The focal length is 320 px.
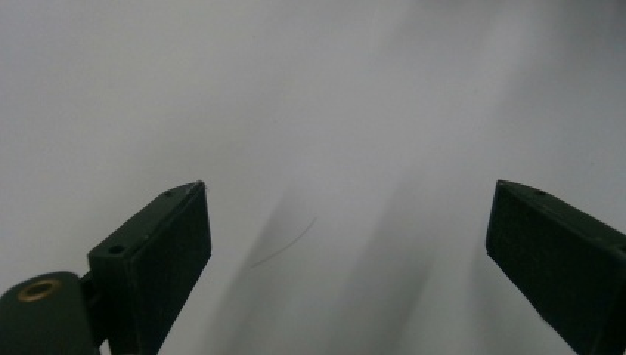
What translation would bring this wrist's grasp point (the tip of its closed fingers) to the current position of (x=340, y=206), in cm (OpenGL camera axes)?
(0.2, -0.4, -1.9)

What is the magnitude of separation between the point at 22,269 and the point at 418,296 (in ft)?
0.519

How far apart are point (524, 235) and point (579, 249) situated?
0.050 feet

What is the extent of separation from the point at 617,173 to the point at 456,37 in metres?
0.094

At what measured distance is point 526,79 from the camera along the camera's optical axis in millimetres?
152

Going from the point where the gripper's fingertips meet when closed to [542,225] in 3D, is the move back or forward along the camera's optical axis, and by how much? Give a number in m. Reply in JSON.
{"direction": "back", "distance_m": 0.039}

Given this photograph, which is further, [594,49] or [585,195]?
[594,49]

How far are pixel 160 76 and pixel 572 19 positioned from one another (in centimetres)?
21.8

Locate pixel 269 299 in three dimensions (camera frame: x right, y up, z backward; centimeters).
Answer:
(-1.6, -4.5, -11.9)

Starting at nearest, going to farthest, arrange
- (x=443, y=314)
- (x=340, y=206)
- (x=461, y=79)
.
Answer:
(x=443, y=314)
(x=340, y=206)
(x=461, y=79)

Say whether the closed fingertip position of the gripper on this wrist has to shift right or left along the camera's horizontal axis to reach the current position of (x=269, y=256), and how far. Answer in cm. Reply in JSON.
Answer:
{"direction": "left", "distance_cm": 2.7}

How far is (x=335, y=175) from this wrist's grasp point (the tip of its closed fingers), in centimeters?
2.7

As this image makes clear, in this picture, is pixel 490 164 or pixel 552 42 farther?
pixel 552 42

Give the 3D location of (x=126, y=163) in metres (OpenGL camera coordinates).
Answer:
(-0.087, 0.007, -0.149)

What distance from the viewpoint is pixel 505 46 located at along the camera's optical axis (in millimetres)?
161

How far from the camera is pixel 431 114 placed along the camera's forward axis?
14.8 cm

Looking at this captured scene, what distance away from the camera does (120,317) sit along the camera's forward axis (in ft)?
0.201

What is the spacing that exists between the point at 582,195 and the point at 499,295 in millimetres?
54

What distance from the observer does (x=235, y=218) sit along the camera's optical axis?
13.4cm

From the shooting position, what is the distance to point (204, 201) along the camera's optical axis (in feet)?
0.297

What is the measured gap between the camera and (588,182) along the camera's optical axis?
128 mm

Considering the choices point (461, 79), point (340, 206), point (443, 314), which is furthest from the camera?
point (461, 79)

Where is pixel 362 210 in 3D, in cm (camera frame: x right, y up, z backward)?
(2.0, -1.3, -13.1)

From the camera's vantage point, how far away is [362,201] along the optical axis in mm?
133

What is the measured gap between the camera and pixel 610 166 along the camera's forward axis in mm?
130

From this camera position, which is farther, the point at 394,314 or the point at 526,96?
the point at 526,96

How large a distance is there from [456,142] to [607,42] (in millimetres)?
98
